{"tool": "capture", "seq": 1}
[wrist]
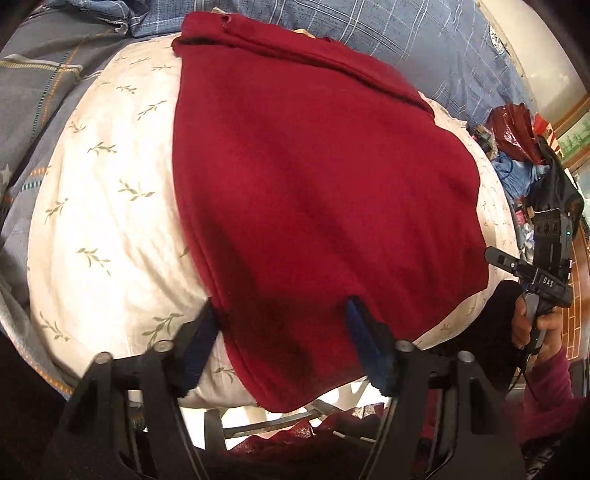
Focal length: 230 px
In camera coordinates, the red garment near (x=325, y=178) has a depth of 14.0cm.
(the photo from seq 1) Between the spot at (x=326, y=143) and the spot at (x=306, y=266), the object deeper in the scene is the spot at (x=326, y=143).
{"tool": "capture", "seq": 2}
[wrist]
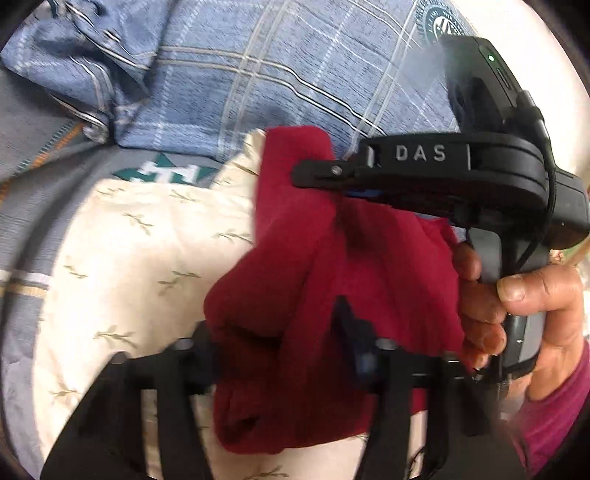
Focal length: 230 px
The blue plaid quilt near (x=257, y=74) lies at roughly 17.4cm from the camera.
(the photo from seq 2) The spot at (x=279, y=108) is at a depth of 19.8cm.
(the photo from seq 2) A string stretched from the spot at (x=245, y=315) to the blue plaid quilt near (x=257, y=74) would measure 20.8cm.
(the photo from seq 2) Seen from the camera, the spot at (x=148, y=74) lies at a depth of 15.0cm.
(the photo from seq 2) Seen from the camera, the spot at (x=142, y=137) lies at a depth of 18.7cm.
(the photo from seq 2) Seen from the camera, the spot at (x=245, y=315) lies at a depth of 9.5cm.
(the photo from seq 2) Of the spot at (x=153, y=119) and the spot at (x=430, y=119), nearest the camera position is the spot at (x=153, y=119).
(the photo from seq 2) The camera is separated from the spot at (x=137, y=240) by 12.0cm.
